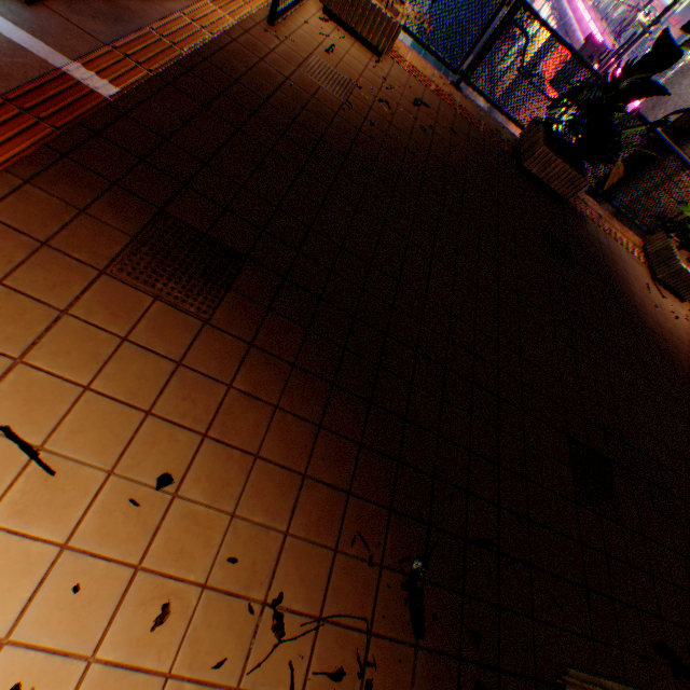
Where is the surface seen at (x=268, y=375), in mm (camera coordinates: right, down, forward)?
(-452, 183, 2053)

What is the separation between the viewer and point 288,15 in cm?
389

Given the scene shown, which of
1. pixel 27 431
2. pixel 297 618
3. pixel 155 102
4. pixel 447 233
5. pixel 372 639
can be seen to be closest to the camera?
pixel 27 431

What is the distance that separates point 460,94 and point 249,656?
7.32 metres

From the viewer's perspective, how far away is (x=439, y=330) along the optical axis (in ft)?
9.68

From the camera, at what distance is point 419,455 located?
7.59 ft

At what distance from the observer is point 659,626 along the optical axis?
8.76 feet

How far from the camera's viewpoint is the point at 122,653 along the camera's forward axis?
1304mm

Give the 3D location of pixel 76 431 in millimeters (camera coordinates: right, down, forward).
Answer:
(-1186, 383, 1521)

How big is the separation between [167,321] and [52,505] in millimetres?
953

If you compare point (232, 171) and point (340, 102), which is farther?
point (340, 102)

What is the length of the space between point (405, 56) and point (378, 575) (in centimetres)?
668

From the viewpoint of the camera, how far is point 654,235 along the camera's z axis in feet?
21.6

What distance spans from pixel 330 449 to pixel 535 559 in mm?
1691

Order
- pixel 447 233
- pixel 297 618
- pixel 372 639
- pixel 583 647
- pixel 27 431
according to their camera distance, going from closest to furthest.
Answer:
pixel 27 431, pixel 297 618, pixel 372 639, pixel 583 647, pixel 447 233

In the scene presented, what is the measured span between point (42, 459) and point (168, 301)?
93 centimetres

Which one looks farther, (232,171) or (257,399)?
(232,171)

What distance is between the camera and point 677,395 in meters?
4.68

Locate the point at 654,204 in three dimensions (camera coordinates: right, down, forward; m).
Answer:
(5.91, -2.68, 6.57)

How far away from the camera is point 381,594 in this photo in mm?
1824

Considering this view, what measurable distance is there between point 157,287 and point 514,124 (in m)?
6.80

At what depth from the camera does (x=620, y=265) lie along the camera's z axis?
19.2 ft

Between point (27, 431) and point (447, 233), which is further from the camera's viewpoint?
point (447, 233)
